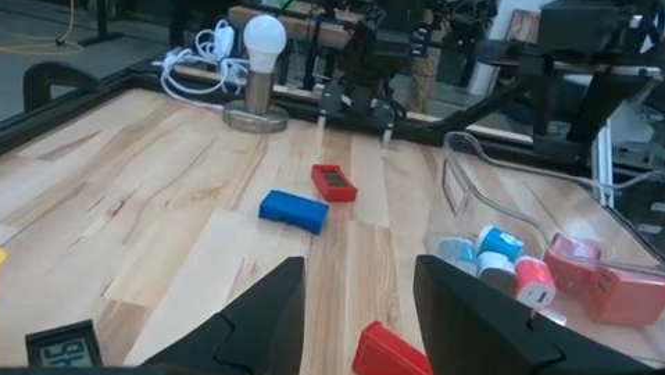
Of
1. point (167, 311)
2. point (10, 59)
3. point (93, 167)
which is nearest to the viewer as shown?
point (167, 311)

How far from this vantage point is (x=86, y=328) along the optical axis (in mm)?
262

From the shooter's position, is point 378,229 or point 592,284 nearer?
point 592,284

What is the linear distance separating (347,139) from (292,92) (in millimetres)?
176

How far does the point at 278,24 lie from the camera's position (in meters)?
0.631

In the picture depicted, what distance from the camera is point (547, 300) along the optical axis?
0.378 m

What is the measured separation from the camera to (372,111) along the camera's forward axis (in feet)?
2.442

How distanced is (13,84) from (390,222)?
3.593 meters

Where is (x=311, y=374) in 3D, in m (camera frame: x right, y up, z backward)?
(-0.013, -0.118, -0.281)

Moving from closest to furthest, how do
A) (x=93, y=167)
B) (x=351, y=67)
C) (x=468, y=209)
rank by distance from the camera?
(x=468, y=209), (x=93, y=167), (x=351, y=67)

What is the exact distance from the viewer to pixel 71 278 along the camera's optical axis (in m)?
0.316

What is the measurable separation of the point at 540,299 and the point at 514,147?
1.452 feet

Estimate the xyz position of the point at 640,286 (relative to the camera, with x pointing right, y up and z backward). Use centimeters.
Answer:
(25.6, -8.3, -37.2)

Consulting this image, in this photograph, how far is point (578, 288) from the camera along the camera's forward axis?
0.402 meters

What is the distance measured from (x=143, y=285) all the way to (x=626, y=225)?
59.5 centimetres

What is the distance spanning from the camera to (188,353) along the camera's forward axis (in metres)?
0.060

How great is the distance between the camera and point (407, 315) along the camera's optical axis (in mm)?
351

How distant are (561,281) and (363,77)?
42.9cm

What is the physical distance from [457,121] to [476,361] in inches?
27.84

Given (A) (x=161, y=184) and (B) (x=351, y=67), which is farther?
(B) (x=351, y=67)

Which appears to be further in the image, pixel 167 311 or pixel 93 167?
pixel 93 167

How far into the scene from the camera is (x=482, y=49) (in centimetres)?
43.8

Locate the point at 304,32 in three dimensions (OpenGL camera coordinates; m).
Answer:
(-0.128, 0.706, -2.063)
